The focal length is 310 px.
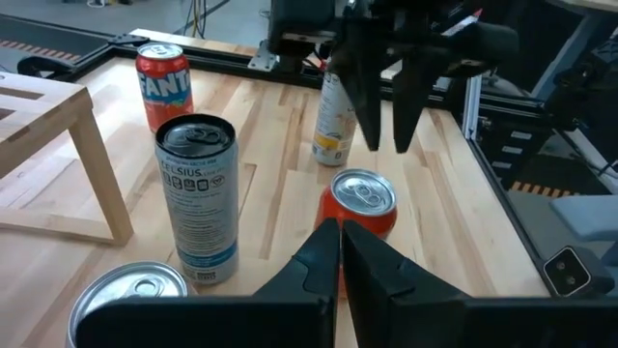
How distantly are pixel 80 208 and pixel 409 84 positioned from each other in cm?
36.5

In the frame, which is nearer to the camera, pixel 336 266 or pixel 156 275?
pixel 336 266

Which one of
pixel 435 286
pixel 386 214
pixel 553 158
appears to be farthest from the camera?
pixel 553 158

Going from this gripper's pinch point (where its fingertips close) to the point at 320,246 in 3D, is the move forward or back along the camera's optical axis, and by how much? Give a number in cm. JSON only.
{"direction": "back", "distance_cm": 2.9}

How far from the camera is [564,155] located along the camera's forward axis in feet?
7.143

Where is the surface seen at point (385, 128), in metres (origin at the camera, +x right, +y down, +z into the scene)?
(0.136, -0.090, 0.577)

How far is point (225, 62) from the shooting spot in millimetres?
658

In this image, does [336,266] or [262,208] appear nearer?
[336,266]

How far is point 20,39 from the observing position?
2.438 meters

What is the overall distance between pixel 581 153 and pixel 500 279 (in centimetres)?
250.8

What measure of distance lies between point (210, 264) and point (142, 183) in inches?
7.01

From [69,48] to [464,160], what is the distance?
308.3 centimetres

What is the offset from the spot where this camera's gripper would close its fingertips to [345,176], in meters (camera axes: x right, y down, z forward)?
(0.018, -0.019, 0.157)

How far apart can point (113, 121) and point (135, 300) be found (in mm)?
532

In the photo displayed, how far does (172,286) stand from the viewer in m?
0.171

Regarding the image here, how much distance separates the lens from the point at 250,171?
17.08 inches

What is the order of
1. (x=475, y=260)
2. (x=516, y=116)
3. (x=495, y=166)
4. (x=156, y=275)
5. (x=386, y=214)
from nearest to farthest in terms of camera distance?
(x=156, y=275) < (x=386, y=214) < (x=475, y=260) < (x=516, y=116) < (x=495, y=166)

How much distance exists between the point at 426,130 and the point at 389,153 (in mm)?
129

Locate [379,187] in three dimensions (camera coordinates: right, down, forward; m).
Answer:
(0.056, 0.009, 0.260)

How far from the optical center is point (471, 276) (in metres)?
0.351

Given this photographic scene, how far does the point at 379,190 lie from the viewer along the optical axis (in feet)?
0.843

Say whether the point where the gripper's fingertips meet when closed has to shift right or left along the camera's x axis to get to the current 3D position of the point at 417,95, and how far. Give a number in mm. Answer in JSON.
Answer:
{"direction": "right", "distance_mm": 69}

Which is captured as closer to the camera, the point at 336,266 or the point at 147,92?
the point at 336,266

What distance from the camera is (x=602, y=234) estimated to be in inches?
17.46

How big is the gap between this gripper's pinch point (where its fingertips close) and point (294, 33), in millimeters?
161

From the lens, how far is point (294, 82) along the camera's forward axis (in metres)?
0.660

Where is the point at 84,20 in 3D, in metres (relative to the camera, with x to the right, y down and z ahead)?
(-2.148, -1.473, 2.922)
